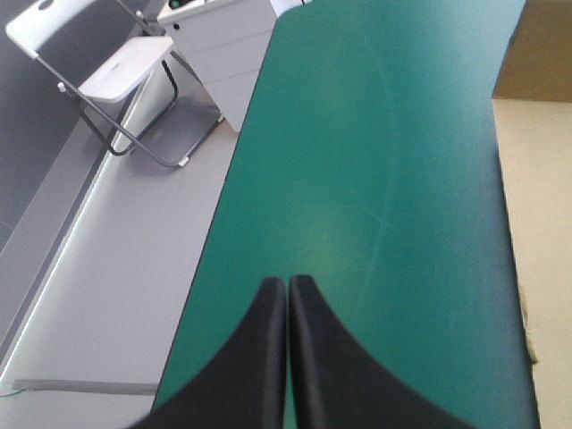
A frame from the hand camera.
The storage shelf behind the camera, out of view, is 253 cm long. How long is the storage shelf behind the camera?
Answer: The storage shelf is 253 cm long.
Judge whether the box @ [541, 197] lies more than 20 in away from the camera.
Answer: no
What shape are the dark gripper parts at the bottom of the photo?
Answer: They are long and narrow, tapering towards their tips.
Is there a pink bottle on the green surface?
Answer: No, there is no pink bottle on the green surface.
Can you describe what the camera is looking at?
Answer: A dark green, flat surface runs through the middle of the view, with a tan, cardboard-like object along the right side. To the left there is a pale floor with a white, flat-topped item on dark metal legs. Two dark, blurry gripper fingers show at the bottom.
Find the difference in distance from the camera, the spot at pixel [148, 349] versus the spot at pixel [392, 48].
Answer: 36.6 in
